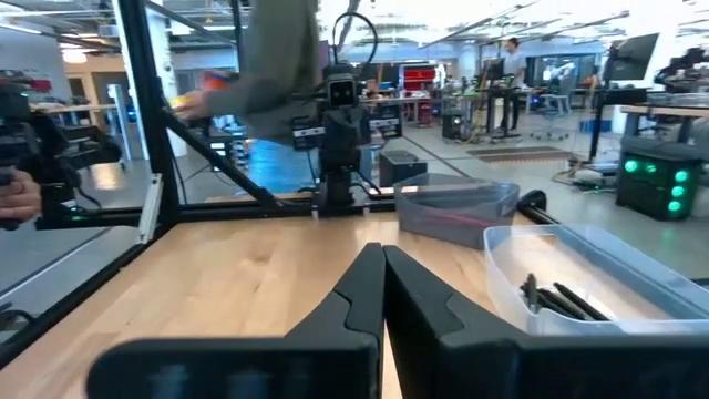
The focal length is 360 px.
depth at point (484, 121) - 5521 mm.
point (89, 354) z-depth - 374 mm.
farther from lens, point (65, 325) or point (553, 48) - Point (553, 48).
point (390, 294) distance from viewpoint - 88 mm.
